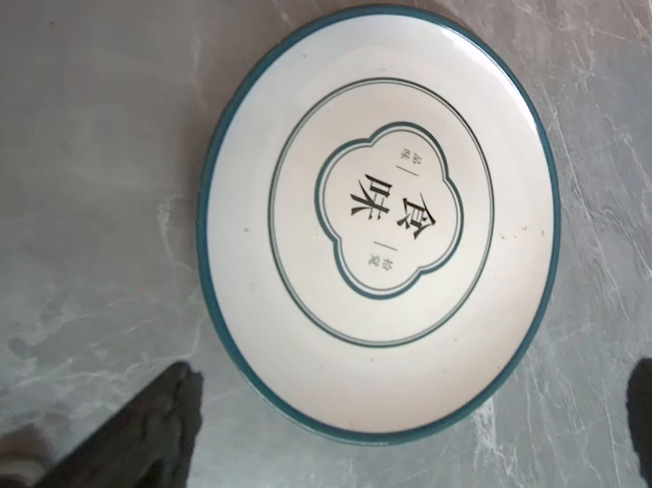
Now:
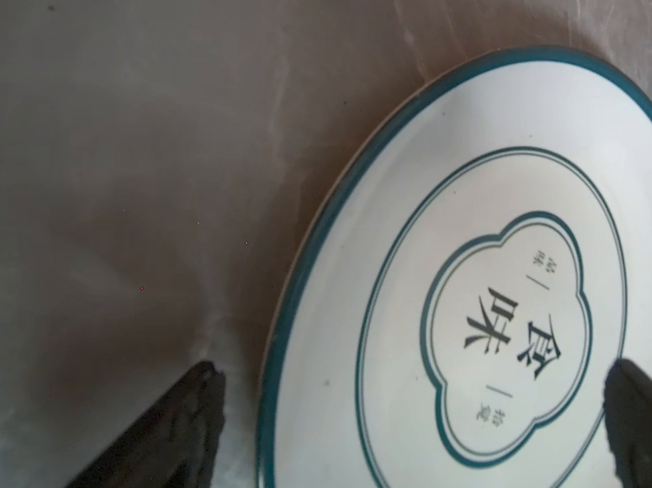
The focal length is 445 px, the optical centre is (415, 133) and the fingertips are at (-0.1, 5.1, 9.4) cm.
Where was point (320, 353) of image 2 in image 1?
[238, 211]
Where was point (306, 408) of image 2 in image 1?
[231, 245]
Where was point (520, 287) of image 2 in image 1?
[392, 174]
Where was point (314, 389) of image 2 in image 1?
[237, 233]
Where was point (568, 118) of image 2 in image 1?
[414, 55]
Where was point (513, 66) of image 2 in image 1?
[354, 20]
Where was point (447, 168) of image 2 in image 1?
[318, 95]
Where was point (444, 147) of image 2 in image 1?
[311, 80]
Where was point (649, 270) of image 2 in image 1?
[503, 162]
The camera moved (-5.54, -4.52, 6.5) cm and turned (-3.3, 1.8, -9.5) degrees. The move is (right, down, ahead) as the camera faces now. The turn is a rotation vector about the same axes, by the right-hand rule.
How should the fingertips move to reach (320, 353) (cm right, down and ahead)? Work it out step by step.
Match in image 1: (238, 211)
Lens distortion: small
Without the rotation = (238, 211) rotated by (3.3, -1.8, 9.5) degrees = (214, 154)
Disparity in y = 154 - 353 = -199 px
Pixels from centre = 154 - 133 = 21 px
Depth = (focal length * move down - pixels from centre * move ahead) / disparity = (445 * (-4.52) - 21 * 6.5) / (-199) = (-2011.4 - 136.5) / (-199) = -2147.9 / (-199) = 10.8 cm
Right of the camera ~ -2.3 cm
Down from the camera ~ 5.0 cm
Offset = (right, down, depth) - fingertips = (-2.3, 5.0, 10.8) - (-0.1, 5.1, 9.4) = (-2.2, -0.1, 1.4) cm
Between the fingers? maybe
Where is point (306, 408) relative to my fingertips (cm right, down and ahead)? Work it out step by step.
Match in image 1: (231, 245)
Lens distortion: small
Without the rotation = (231, 245) rotated by (3.3, -1.8, 9.5) degrees = (203, 187)
Disparity in y = 187 - 408 = -221 px
Pixels from centre = 187 - 133 = 54 px
Depth = (focal length * move down - pixels from centre * move ahead) / disparity = (445 * (-4.52) - 54 * 6.5) / (-221) = (-2011.4 - 351) / (-221) = -2362.4 / (-221) = 10.7 cm
Right of the camera ~ -2.6 cm
Down from the camera ~ 6.2 cm
Offset = (right, down, depth) - fingertips = (-2.6, 6.2, 10.7) - (-0.1, 5.1, 9.4) = (-2.5, 1.1, 1.3) cm
Between the fingers? maybe
